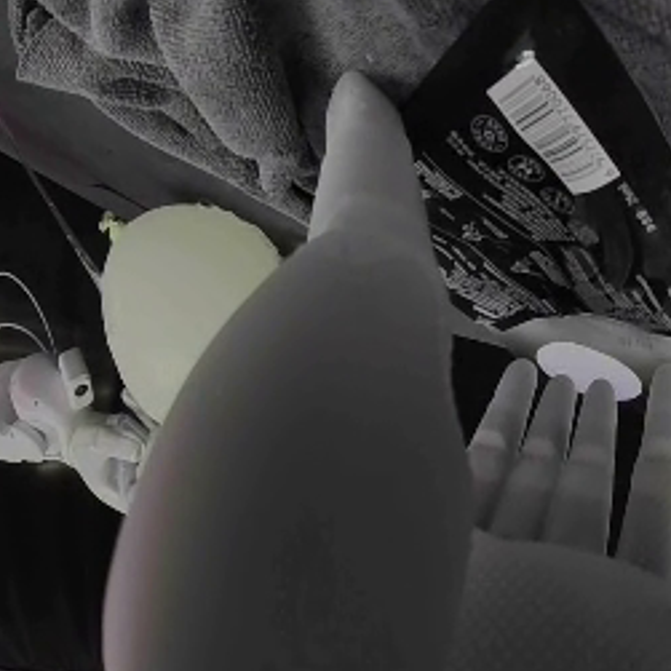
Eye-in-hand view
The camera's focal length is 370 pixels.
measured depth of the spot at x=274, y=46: 7.7 centimeters
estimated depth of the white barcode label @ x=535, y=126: 6.9 centimeters
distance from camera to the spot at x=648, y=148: 5.5 centimeters
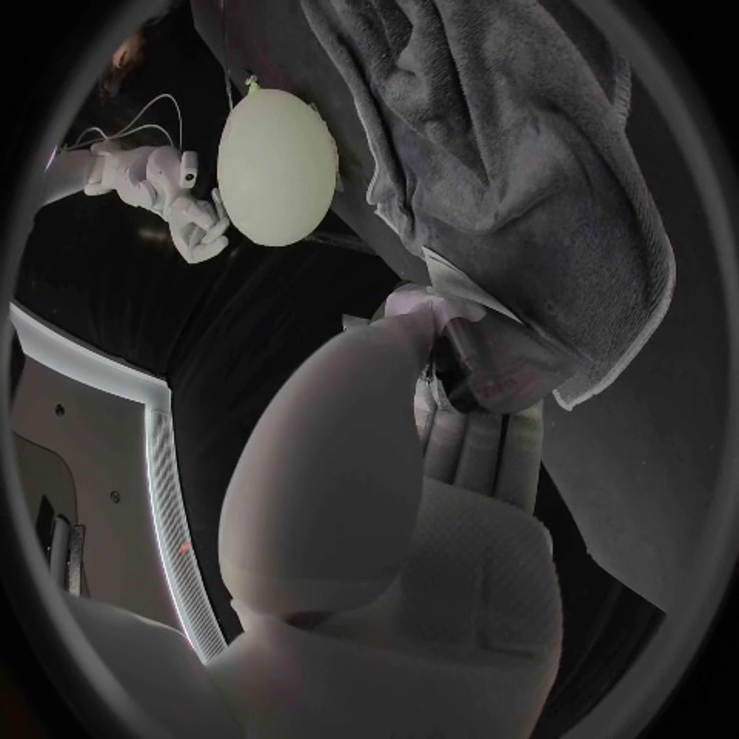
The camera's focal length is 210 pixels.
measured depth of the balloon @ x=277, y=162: 16.7 centimeters
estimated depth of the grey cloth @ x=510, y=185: 7.2 centimeters
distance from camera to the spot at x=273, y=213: 20.0 centimeters
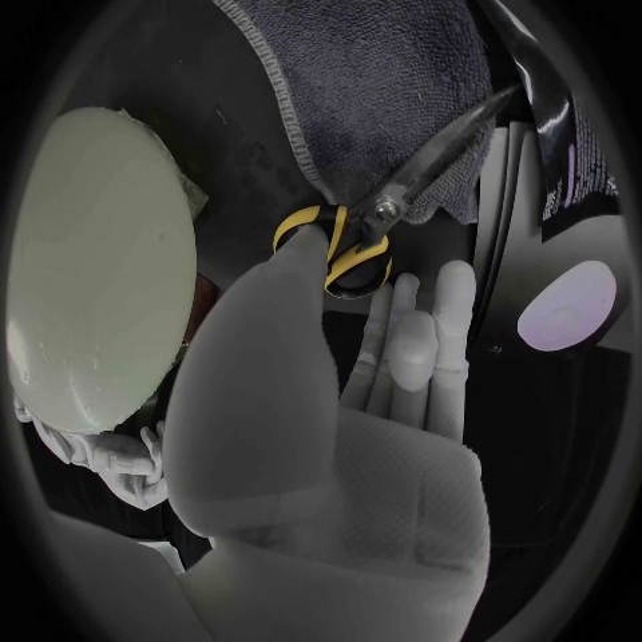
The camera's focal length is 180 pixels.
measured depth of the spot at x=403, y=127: 4.8 centimeters
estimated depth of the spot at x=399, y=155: 5.7 centimeters
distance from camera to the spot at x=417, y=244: 10.0 centimeters
